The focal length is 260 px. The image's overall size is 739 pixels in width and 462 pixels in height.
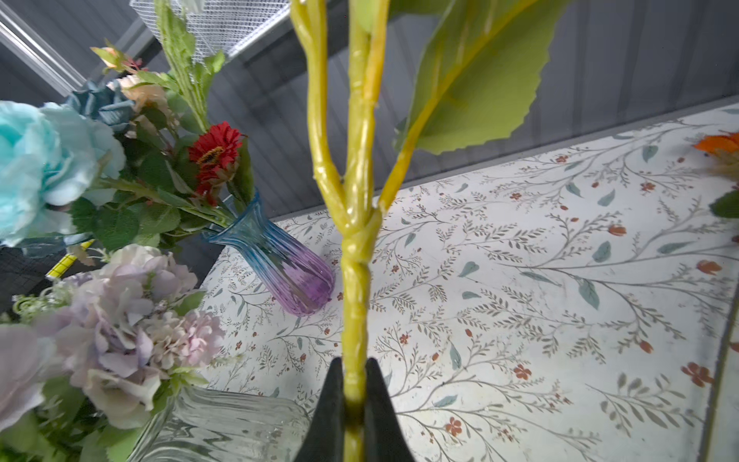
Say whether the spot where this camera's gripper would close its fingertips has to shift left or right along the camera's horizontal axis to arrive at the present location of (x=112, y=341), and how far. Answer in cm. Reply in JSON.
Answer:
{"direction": "left", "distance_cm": 15.8}

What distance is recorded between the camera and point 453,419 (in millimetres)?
277

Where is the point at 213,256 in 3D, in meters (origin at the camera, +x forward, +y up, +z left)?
(0.850, -0.098, 0.465)

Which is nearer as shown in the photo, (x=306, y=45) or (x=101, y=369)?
(x=306, y=45)

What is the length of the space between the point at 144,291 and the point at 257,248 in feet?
0.615

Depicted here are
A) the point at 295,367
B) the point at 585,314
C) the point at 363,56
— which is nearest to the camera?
the point at 363,56

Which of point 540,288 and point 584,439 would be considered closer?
point 584,439

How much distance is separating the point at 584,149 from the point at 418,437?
1.488ft

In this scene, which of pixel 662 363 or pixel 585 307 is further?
pixel 585 307

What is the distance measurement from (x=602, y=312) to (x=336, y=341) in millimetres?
331

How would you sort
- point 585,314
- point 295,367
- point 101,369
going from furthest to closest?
point 295,367
point 585,314
point 101,369

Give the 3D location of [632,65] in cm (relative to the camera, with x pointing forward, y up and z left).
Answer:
(36.6, 21.1, -39.2)

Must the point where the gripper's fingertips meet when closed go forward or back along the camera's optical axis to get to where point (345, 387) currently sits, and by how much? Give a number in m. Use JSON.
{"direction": "back", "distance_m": 0.018}

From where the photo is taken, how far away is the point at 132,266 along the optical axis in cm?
20.6

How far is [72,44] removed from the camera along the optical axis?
0.543 m

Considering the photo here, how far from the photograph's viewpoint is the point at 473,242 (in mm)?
399

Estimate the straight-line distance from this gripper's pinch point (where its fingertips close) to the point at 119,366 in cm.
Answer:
16.5

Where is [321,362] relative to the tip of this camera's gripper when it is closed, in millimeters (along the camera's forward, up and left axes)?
(305, -148, 52)

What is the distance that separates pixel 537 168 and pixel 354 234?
1.549 ft

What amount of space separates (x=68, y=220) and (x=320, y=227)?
1.578 ft

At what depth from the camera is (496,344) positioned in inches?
11.86

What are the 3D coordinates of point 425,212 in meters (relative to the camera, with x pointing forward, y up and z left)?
(0.490, 0.022, -0.132)

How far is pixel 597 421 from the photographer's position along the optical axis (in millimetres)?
227

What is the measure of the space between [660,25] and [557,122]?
0.140 meters

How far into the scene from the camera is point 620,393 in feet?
0.758

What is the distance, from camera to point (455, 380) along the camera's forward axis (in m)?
0.298

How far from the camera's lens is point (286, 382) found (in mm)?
406
